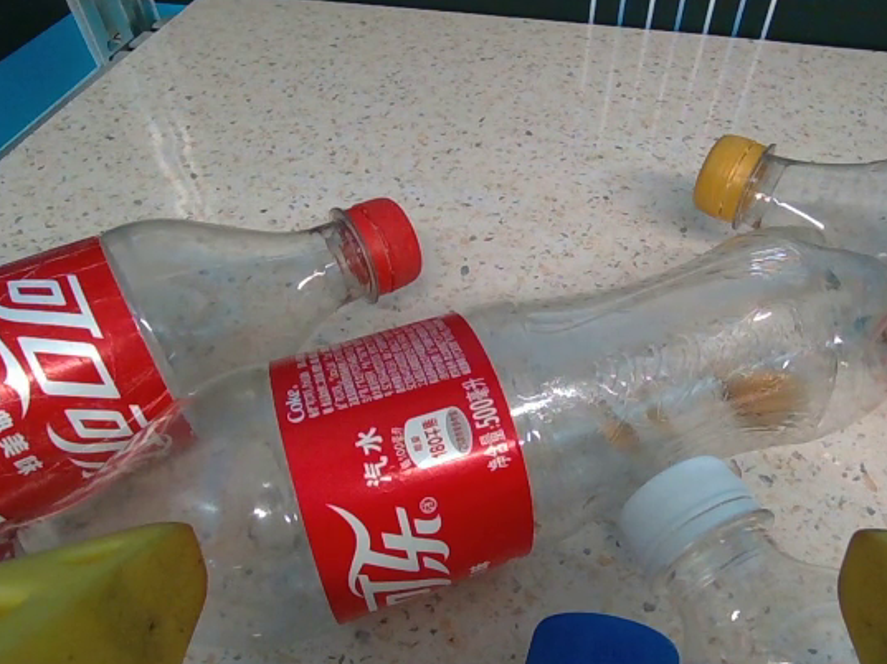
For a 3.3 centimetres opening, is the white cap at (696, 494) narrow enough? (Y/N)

Y

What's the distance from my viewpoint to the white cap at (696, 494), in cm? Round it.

Approximately 14 centimetres.

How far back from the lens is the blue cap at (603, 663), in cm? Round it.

Depth: 12 centimetres.

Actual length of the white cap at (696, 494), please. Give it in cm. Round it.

Approximately 3 centimetres.

